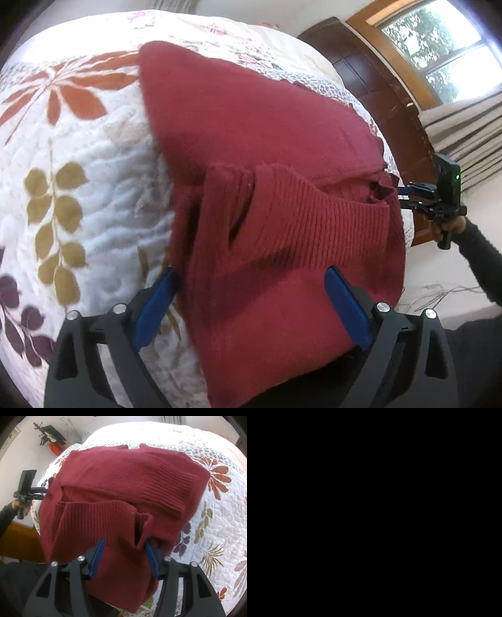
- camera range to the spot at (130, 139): 113 mm
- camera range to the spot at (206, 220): 115 mm
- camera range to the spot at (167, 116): 123 mm
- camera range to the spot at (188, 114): 129 mm
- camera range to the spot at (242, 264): 132 mm
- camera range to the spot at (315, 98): 230 mm
